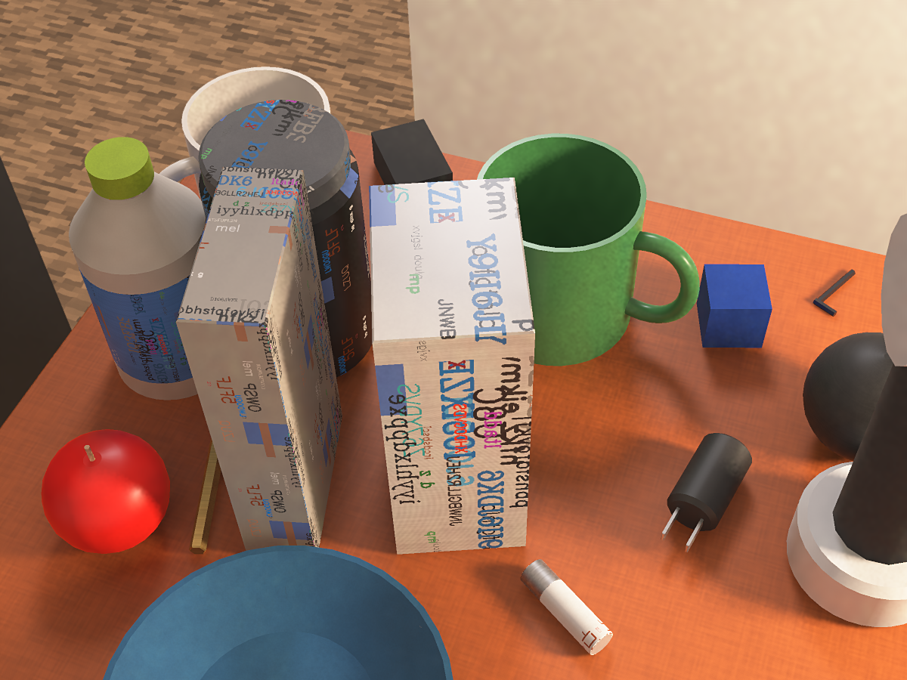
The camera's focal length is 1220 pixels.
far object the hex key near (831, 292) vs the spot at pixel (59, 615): The hex key near (831, 292)
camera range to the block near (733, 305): 66.2 centimetres
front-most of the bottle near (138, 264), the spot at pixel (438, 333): The spot at pixel (438, 333)
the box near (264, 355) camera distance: 48.1 centimetres
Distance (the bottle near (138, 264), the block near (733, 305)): 31.2 centimetres
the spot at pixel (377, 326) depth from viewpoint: 48.3 centimetres
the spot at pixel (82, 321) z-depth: 70.9 centimetres
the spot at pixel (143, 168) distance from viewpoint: 57.7 centimetres
